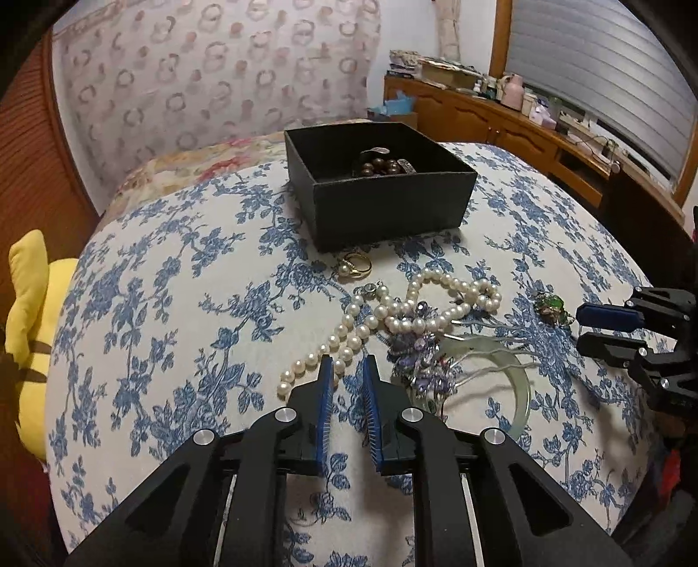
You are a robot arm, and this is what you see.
i need the depth for point [227, 374]
[A] 134 millimeters
[B] 91 millimeters
[A] 134 millimeters
How far from the camera would you say point [327, 382] is?
[A] 177 millimeters
[B] 99 millimeters
[C] 55 millimeters
[B] 99 millimeters
Tell me how far into the scene point [274, 268] sits, measured from the camera.
[A] 58 millimeters
[B] 184 millimeters
[C] 103 millimeters
[B] 184 millimeters
